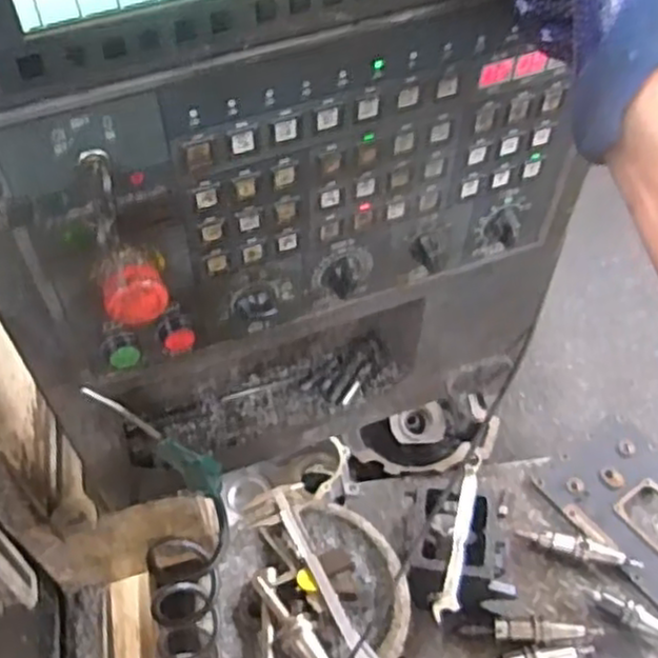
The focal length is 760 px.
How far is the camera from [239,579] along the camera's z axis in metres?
1.097

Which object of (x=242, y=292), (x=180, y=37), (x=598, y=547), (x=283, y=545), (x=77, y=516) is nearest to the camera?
(x=180, y=37)

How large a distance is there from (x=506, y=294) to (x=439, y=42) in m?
0.316

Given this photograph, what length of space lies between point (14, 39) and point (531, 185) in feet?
1.263

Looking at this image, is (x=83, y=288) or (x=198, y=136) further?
(x=83, y=288)

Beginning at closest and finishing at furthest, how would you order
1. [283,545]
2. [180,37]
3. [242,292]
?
[180,37], [242,292], [283,545]

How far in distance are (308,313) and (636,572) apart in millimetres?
1062

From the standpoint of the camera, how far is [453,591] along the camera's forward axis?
46.97 inches

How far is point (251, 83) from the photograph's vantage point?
17.04 inches

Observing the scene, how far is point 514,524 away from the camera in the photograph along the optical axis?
1476 mm

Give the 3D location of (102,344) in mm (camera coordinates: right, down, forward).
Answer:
(-163, 12, 544)

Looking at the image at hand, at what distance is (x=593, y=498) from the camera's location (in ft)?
4.773

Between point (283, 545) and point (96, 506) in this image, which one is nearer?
point (96, 506)

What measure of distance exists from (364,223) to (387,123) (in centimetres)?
8.1

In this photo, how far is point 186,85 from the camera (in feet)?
1.363

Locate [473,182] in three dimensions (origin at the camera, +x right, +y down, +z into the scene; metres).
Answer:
(0.104, -0.105, 0.568)

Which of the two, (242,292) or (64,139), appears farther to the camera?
(242,292)

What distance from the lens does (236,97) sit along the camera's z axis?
0.435 metres

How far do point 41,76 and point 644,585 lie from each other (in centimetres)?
135.1

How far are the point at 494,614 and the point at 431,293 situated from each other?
87.6 cm

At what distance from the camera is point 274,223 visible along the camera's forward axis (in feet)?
1.699

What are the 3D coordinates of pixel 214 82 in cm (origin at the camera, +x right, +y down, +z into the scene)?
(-6.2, -13.1, 42.2)

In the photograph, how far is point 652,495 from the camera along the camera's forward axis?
145.3cm
